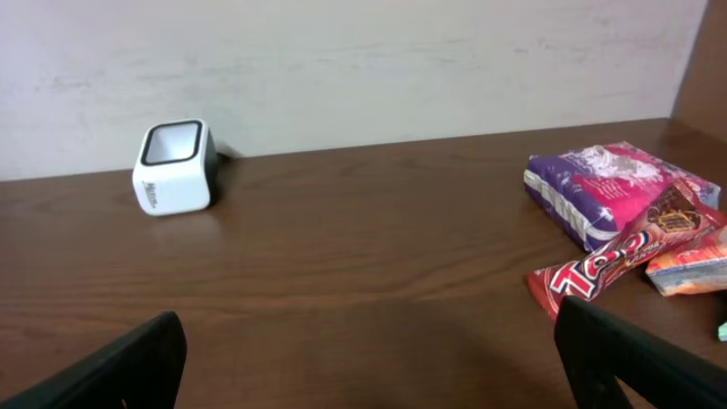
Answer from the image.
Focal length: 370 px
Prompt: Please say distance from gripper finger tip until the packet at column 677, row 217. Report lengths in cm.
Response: 33.4 centimetres

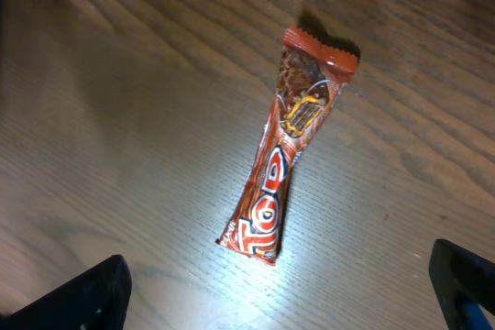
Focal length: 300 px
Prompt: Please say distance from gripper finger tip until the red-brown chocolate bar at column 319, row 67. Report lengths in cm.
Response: 13.9 centimetres

